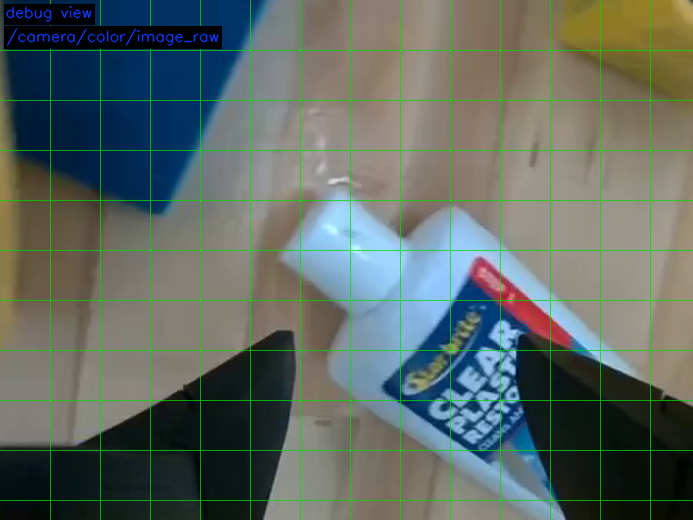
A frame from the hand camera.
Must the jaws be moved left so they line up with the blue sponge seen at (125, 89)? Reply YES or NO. YES
